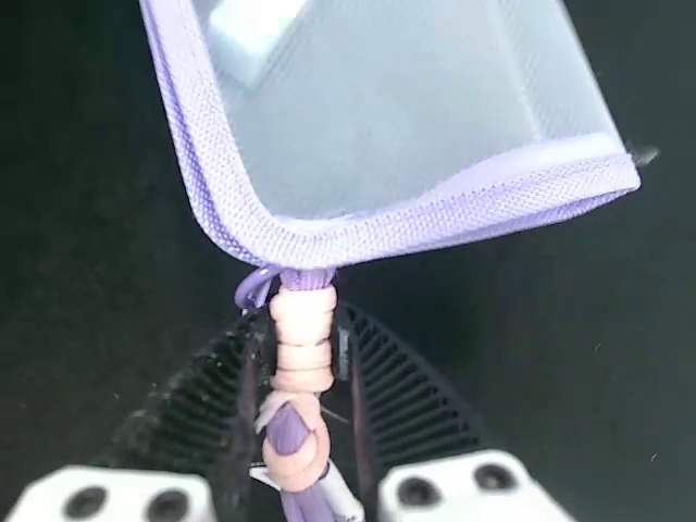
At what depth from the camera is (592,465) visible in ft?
0.95

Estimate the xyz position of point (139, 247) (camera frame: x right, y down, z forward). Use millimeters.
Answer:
(-79, -3, 195)

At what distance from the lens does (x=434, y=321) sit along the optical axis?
245 millimetres

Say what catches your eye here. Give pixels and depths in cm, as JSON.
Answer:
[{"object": "pouch", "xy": [381, 120], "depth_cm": 20.9}]

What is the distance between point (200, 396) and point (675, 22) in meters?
0.33

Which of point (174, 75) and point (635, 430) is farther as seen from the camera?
point (635, 430)

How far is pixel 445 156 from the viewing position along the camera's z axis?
21.5 cm

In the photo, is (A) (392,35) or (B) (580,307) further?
(B) (580,307)

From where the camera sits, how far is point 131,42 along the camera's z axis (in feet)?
0.61

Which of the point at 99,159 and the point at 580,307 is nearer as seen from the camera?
the point at 99,159

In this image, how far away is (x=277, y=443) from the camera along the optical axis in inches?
4.81

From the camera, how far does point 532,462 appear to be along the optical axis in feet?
0.90

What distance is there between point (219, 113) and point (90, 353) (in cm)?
12.8

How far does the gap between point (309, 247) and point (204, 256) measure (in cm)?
10.3

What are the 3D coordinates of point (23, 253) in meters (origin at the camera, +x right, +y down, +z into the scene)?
(-0.116, 0.000, 0.181)

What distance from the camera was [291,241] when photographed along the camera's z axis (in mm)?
111

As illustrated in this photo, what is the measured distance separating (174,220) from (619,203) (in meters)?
0.24

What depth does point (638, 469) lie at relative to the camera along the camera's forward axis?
1.001 feet
